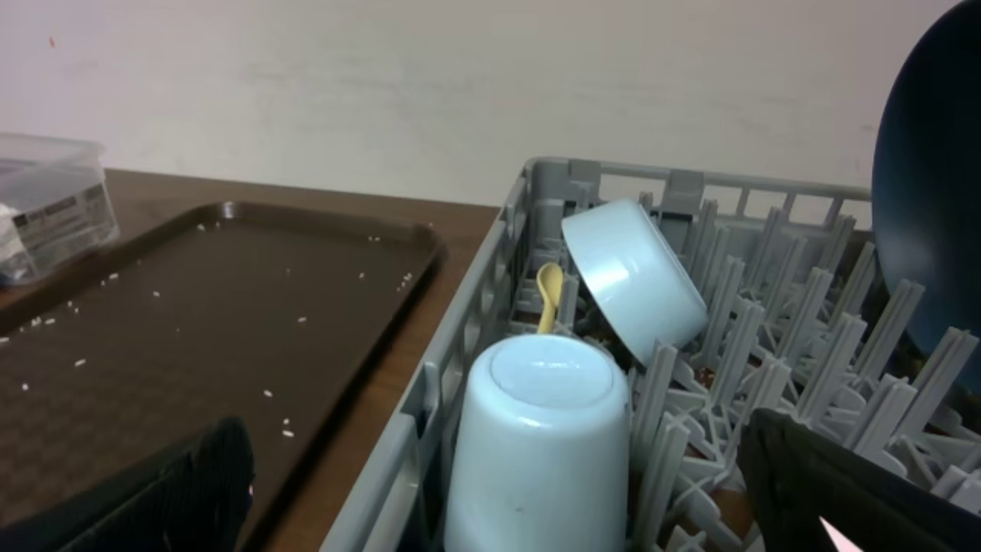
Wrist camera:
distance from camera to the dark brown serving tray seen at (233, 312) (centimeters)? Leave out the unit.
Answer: 41.4
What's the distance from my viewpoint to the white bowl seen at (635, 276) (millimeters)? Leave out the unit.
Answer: 285
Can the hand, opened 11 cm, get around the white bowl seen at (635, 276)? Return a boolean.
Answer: true
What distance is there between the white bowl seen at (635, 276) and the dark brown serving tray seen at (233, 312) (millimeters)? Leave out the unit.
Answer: 325
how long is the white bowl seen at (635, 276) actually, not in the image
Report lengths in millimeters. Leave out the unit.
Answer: 99
